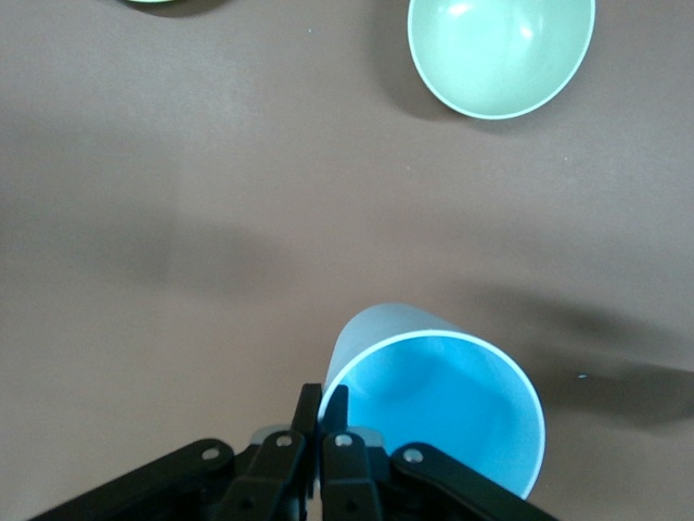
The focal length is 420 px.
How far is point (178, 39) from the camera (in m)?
0.357
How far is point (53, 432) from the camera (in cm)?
46.0
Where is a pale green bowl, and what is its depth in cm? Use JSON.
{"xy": [495, 59], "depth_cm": 34.6}
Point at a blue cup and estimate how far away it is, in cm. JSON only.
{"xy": [427, 382], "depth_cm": 22.9}
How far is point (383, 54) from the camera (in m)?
0.359
